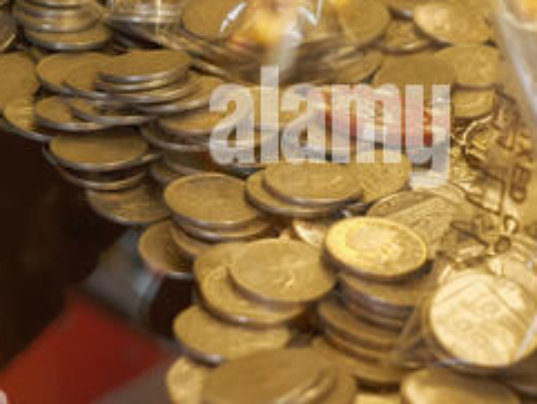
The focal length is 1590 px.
What distance separates the gold-colored token @ [268, 382] from the camera? No need to be exact.
Answer: 0.29 meters.
Given the surface at [506, 193] and the surface at [422, 7], return the one farther from the camera.
Answer: The surface at [422, 7].
How far off is the surface at [457, 264] from the gold-colored token @ [268, 382]? No need to be exact.
Answer: 0.05 meters.
Tell me the distance between the camera and the surface at [219, 322]. No need to be exact.
Answer: 0.32 meters.
Check: the surface at [457, 264] nearer than 0.23 meters to camera? Write 1 for yes and 0 for no.
Answer: 0
How far is the surface at [506, 193] away from the surface at [422, 7]? No need to be exact.
Answer: 0.10 meters.
